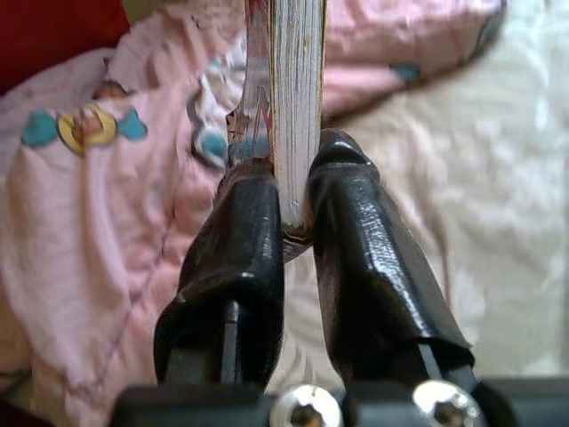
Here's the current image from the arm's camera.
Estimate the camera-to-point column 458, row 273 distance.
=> 32.0 cm
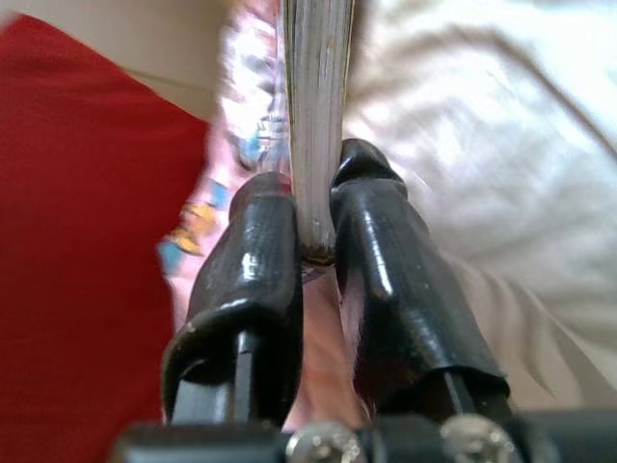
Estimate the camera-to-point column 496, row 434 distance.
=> 5.2 cm
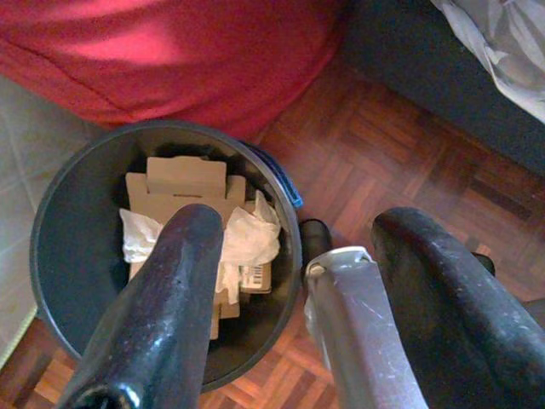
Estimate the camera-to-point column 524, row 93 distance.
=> 40.1 cm
